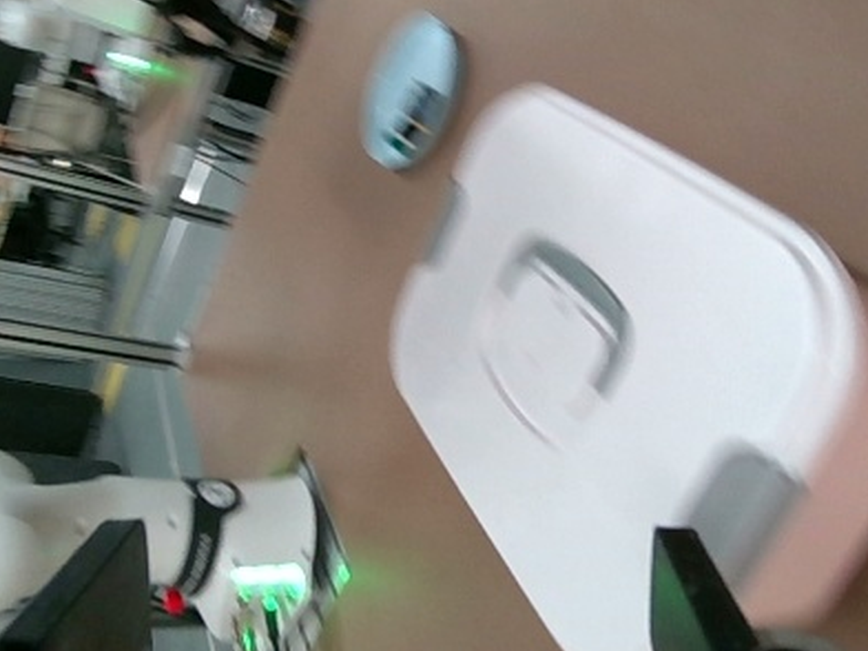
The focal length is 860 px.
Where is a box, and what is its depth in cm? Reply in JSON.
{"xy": [636, 364], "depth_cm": 42.5}
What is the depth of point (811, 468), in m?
0.351
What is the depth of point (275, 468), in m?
1.107
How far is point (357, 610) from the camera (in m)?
0.864
